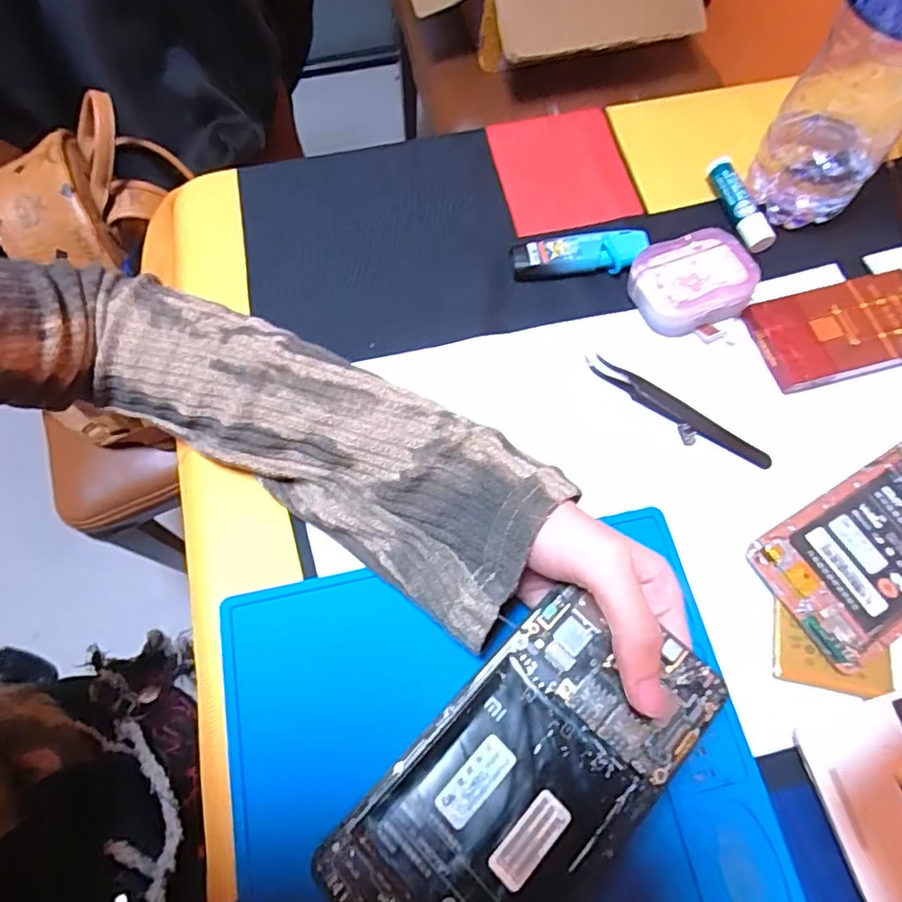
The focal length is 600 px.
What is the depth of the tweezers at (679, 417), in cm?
32.8
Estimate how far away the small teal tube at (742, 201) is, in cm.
38.2
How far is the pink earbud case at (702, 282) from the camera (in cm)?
34.8
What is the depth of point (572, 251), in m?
0.361
